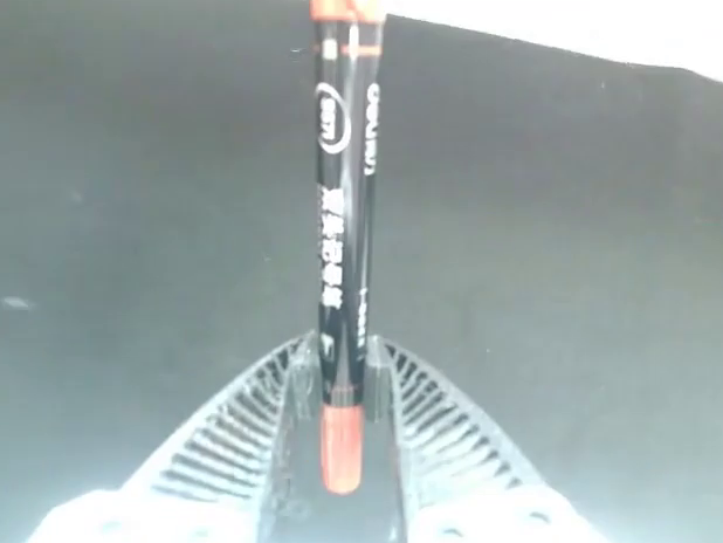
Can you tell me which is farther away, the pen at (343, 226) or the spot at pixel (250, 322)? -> The spot at pixel (250, 322)
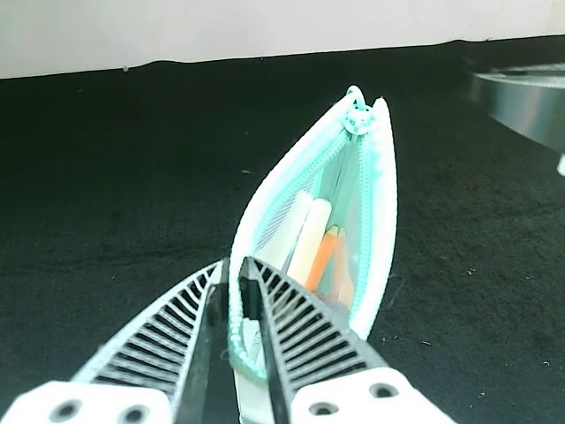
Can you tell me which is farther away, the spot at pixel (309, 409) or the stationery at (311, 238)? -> The stationery at (311, 238)
